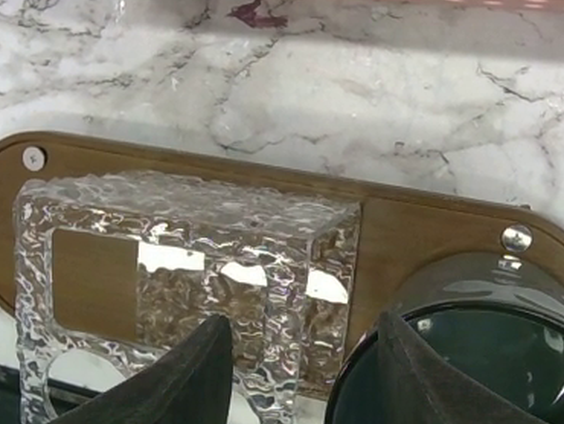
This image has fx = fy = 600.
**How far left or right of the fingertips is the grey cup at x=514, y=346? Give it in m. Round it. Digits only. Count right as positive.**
+0.08

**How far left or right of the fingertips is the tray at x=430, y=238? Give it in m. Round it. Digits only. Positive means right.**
+0.05

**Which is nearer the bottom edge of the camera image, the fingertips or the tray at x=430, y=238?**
the fingertips

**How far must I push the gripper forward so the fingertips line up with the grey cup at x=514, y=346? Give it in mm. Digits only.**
42

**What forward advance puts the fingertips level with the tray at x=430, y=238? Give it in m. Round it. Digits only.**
0.08

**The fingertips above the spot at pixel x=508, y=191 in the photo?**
no

